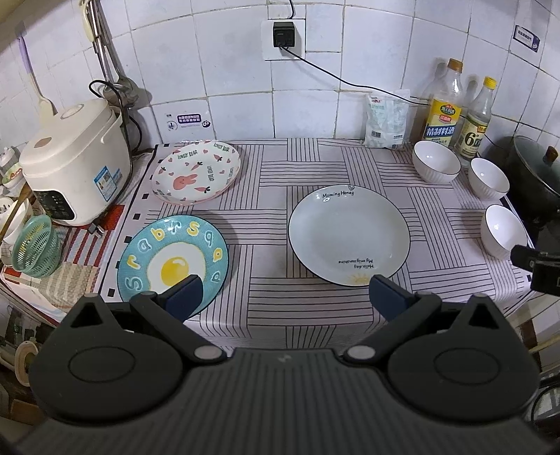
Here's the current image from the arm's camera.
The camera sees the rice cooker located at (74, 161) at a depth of 37.4 cm.
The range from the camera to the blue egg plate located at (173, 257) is 44.2 cm.
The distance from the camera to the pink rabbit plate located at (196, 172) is 60.0 cm.
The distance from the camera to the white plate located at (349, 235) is 47.1 cm.
